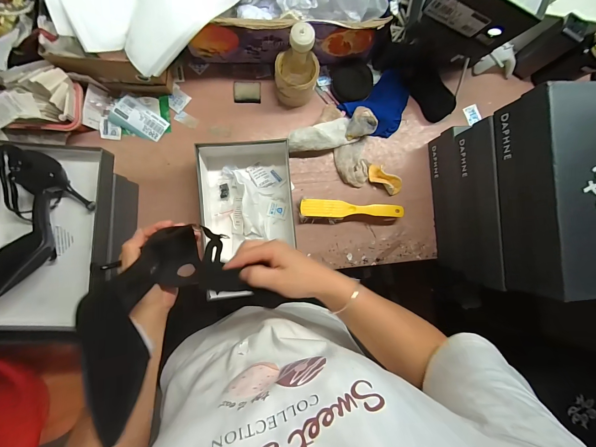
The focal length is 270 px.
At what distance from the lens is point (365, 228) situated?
2.066 feet

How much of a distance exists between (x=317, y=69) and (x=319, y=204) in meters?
0.270

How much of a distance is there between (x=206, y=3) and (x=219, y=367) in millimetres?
559

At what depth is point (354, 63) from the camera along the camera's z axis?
24.03 inches

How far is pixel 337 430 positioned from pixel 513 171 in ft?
1.448

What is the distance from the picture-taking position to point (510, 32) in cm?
44.5

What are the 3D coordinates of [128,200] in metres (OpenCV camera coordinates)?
(-0.338, -0.046, 0.549)

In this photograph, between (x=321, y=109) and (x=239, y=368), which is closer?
(x=239, y=368)

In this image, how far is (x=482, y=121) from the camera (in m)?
0.482

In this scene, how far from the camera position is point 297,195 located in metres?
0.624

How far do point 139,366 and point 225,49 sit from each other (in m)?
0.571

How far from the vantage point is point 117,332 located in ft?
0.774

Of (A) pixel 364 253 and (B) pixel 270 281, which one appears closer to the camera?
(B) pixel 270 281

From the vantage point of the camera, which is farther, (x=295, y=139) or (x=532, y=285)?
(x=295, y=139)

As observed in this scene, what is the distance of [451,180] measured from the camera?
569 mm

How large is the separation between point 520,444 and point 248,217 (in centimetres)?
48.3

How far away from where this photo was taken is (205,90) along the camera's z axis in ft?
1.975

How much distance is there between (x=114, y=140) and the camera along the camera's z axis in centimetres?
58.0

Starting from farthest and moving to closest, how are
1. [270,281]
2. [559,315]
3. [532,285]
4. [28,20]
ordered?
[559,315] > [28,20] > [532,285] > [270,281]

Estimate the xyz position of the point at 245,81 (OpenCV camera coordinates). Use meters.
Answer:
(-0.116, -0.315, 0.611)

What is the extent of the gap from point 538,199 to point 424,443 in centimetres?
36.1

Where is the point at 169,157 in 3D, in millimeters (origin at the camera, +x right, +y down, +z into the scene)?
(-280, -144, 598)

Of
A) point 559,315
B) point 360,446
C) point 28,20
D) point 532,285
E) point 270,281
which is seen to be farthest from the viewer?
point 559,315
